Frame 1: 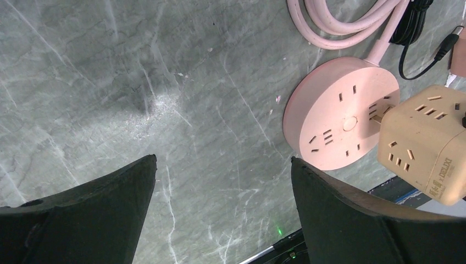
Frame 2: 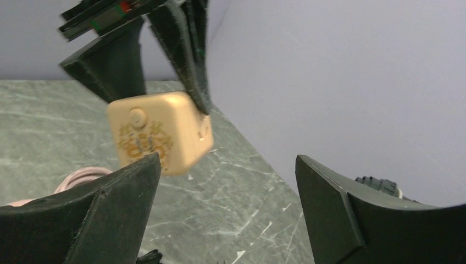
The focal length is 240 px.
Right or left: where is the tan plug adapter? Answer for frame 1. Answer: Right.
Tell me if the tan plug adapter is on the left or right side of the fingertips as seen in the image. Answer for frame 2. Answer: Left.
